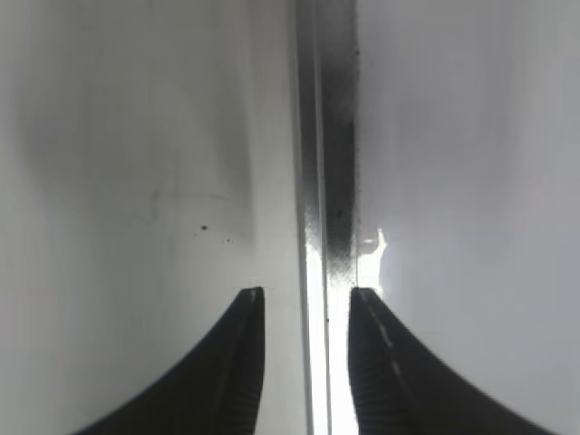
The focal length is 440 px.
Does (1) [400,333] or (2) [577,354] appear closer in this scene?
(1) [400,333]

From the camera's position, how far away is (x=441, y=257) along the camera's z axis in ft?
0.461

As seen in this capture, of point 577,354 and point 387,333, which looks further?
point 577,354

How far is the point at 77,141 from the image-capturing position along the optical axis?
136 millimetres

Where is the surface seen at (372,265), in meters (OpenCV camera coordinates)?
(0.026, 0.020, 0.142)

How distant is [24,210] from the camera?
14.3 cm

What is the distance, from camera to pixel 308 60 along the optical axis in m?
0.124

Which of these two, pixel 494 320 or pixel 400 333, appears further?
pixel 494 320

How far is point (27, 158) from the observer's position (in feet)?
0.452

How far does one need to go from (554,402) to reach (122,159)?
6.55 inches

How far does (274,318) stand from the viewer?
15.3cm

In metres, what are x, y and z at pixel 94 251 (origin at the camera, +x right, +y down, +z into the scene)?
(-0.064, 0.016, 0.147)

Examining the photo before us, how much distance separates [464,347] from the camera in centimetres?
15.0

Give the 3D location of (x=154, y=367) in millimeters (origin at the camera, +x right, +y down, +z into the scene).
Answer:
(-49, 59, 161)

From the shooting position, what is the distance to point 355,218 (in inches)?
5.41

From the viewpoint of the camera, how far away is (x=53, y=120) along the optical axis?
0.439 ft

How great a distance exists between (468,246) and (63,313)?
0.136 metres

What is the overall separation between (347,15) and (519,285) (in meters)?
0.098

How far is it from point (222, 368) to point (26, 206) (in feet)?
0.322

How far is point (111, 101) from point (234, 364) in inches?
3.44
